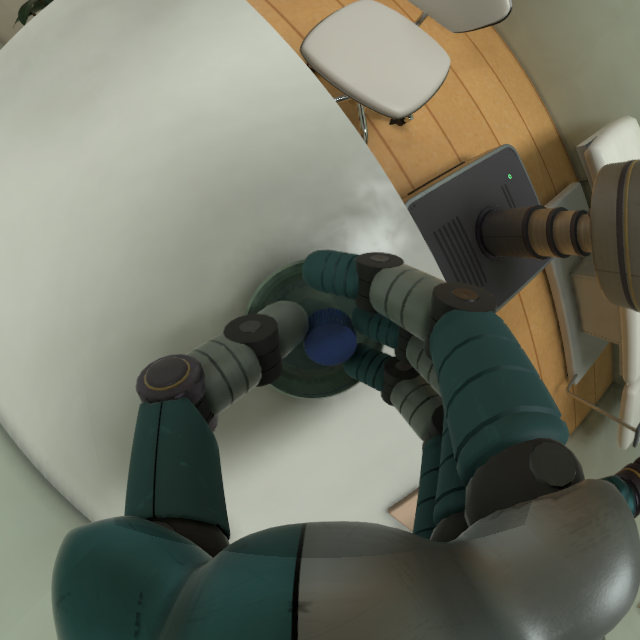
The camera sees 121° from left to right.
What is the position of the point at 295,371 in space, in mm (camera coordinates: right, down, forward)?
(-21, 43, 252)

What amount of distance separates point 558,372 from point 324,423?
2.03 m

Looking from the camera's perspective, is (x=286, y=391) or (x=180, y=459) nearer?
(x=180, y=459)

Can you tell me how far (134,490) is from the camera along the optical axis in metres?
0.07

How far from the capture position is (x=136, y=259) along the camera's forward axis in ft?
0.74

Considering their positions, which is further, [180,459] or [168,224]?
[168,224]

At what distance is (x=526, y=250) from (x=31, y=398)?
112.9 centimetres

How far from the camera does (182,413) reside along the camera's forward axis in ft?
0.35

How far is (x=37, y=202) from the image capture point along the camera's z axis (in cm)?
19.0

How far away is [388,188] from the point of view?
24.8 cm

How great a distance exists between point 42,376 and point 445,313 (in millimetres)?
372

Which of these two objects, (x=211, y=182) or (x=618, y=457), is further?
(x=618, y=457)

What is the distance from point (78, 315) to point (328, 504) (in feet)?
1.12

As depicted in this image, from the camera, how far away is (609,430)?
1501mm

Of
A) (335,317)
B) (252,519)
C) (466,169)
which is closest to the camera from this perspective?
(335,317)

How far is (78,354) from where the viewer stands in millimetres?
230

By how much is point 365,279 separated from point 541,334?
181.7cm

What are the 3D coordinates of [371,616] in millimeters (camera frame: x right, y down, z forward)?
(6, 33, 22)

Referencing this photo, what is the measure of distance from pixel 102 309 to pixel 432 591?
297mm

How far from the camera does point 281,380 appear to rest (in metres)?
0.24

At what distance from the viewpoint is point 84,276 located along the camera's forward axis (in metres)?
0.22

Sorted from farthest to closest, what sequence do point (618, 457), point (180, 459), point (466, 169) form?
point (618, 457) > point (466, 169) > point (180, 459)

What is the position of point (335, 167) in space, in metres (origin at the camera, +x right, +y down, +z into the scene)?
(0.013, -0.131, 0.237)
